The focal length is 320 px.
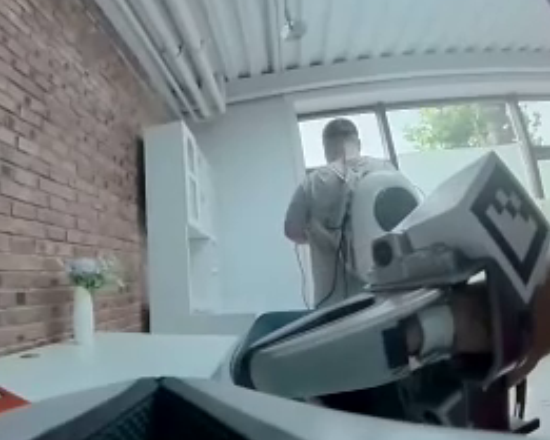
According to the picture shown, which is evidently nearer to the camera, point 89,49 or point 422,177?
point 89,49

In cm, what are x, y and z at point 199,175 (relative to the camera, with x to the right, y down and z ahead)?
(-51.6, -31.6, 219.3)

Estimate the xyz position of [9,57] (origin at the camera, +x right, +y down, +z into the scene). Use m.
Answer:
(-0.851, -0.594, 0.761)

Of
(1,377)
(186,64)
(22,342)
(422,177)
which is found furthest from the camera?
(422,177)

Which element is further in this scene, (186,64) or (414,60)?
(414,60)

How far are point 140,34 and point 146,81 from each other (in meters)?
0.44

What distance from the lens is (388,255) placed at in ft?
0.71

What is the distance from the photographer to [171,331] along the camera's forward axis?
5.461 ft

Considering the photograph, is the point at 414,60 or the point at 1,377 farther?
the point at 414,60

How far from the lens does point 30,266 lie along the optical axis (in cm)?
81.8

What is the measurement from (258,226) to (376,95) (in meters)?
1.83

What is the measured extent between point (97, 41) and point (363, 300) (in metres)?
1.90

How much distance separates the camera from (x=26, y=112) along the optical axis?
2.776 ft

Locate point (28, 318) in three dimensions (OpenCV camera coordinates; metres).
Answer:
(-0.761, 0.329, 0.774)

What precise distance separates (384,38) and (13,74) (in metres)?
3.08

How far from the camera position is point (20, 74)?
0.82m

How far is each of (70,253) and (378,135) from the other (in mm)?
3234

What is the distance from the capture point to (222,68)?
296.7cm

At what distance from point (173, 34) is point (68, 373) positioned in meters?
2.36

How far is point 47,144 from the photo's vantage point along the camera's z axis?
961 mm

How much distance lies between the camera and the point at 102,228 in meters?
1.33

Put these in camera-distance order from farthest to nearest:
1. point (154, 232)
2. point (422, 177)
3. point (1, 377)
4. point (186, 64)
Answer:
point (422, 177) → point (186, 64) → point (154, 232) → point (1, 377)

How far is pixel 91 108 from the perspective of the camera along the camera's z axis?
1.32 meters
